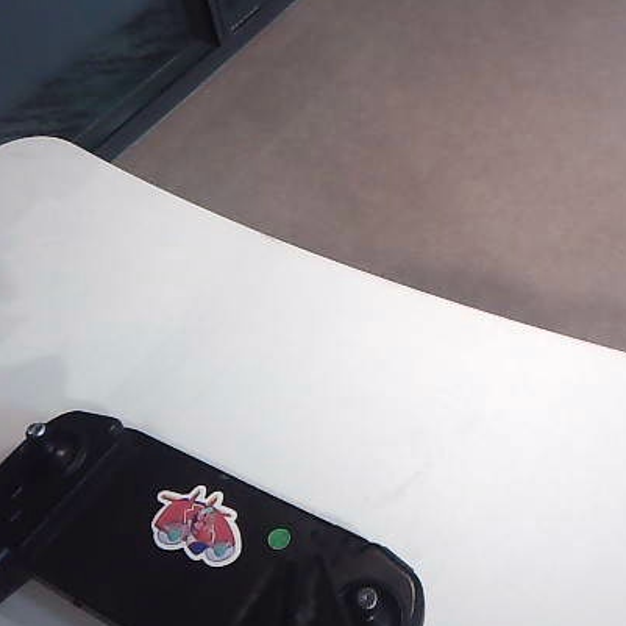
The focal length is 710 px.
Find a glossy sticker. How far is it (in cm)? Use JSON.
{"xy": [192, 523], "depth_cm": 33.1}
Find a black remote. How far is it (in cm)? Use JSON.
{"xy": [241, 586], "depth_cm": 31.1}
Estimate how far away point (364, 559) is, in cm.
31.0
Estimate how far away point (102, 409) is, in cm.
40.8
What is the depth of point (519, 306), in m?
1.383
